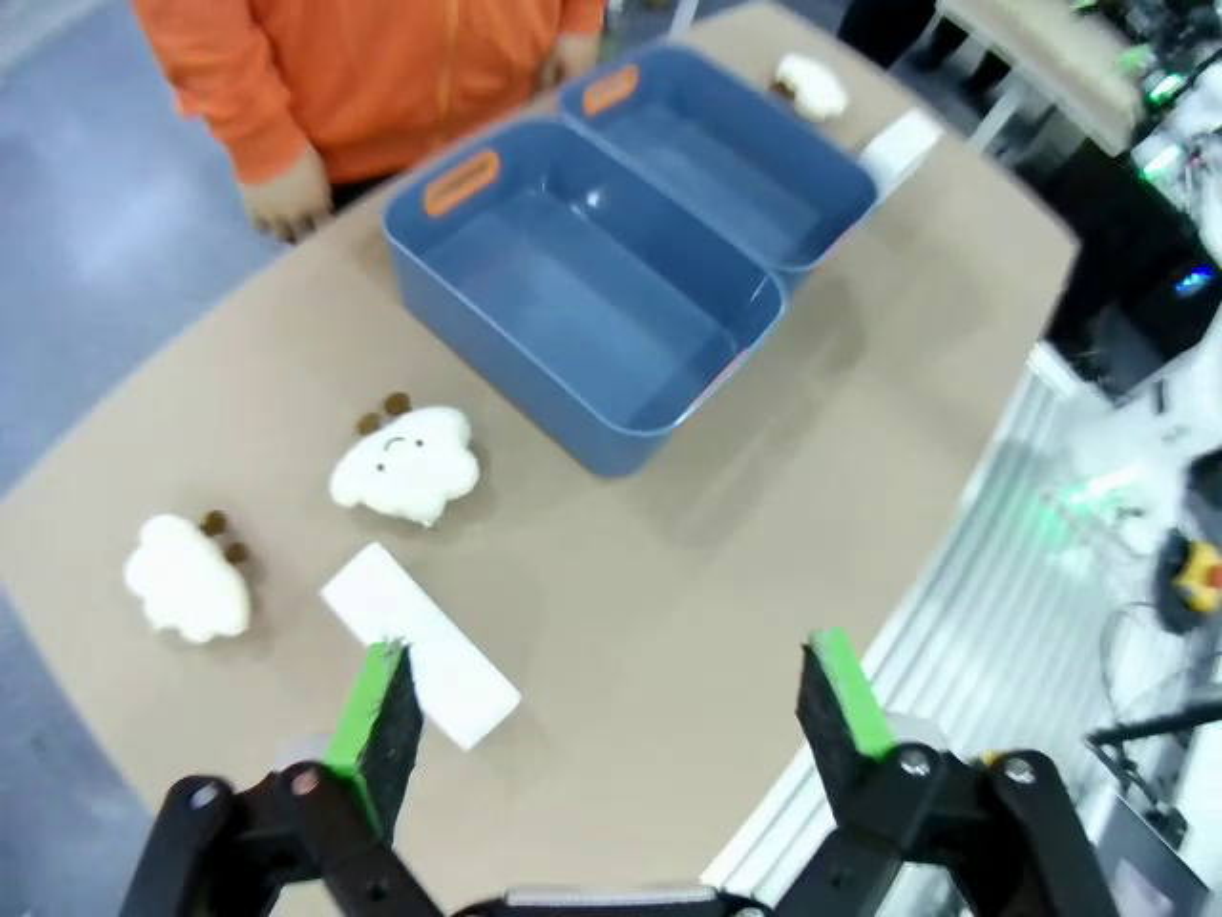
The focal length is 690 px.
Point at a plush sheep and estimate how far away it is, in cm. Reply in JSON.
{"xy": [409, 467], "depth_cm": 45.6}
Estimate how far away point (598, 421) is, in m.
0.445
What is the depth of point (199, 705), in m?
0.406
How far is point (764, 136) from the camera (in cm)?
64.9
